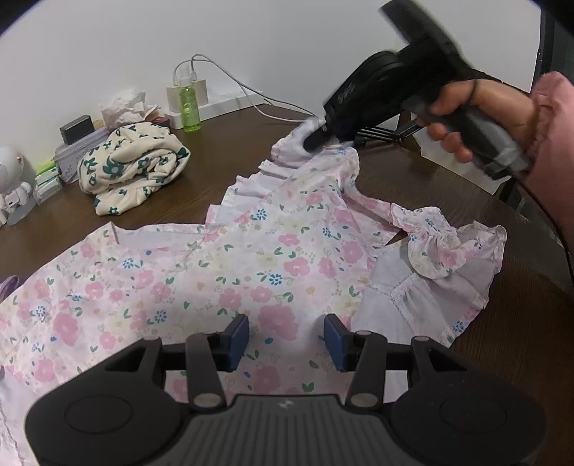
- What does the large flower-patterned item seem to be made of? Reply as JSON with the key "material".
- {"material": "fabric"}
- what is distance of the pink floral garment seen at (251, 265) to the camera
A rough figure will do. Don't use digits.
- nineteen centimetres
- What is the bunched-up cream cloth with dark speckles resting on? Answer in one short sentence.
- It is resting on the brown table.
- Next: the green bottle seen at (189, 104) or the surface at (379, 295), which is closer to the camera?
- the surface at (379, 295)
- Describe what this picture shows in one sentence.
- A pale cloth item with a pink floral print is spread over a dark brown table, with black gripper fingers in the foreground, a hand holding a black device at the right, and assorted small items near the far edge.
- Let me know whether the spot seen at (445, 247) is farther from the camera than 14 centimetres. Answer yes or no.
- yes
